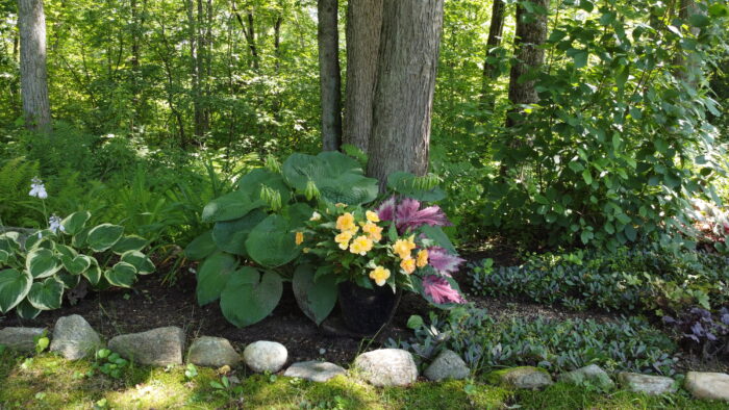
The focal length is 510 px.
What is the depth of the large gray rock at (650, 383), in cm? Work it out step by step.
Edges: (618, 380), (677, 387)
Real size ≈ 27.0 cm
Size in pixels = sqrt((677 - 618)^2 + (387 - 380)^2) = 59 px
Distance from the camera = focal length * real size / size in pixels = 510 * 27.0 / 59 = 233.4 cm
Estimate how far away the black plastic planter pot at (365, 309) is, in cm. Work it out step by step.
Edges: (338, 302), (398, 302)
Real size ≈ 31.1 cm
Size in pixels = 398 - 338 = 60 px
Distance from the camera = focal length * real size / size in pixels = 510 * 31.1 / 60 = 264.4 cm
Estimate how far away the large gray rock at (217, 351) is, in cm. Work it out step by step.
Edges: (188, 351), (241, 357)
Real size ≈ 26.1 cm
Size in pixels = sqrt((241 - 188)^2 + (357 - 351)^2) = 53 px
Distance from the camera = focal length * real size / size in pixels = 510 * 26.1 / 53 = 251.2 cm
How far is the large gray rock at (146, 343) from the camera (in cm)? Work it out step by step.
Edges: (107, 346), (185, 337)
Real size ≈ 38.2 cm
Size in pixels = sqrt((185 - 107)^2 + (346 - 337)^2) = 79 px
Distance from the camera = focal length * real size / size in pixels = 510 * 38.2 / 79 = 246.6 cm
